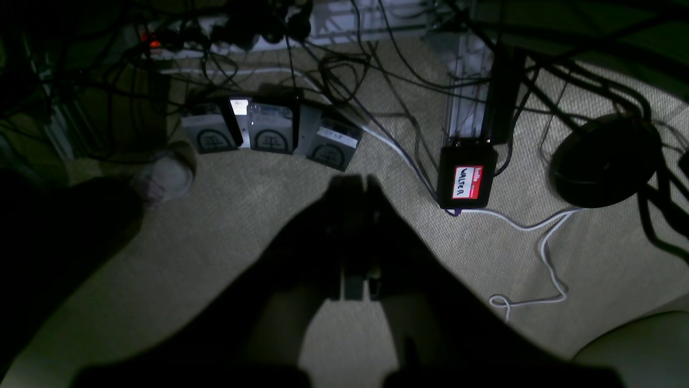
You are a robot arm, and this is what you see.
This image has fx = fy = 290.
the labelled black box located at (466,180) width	4 inches
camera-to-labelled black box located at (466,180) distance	23 inches
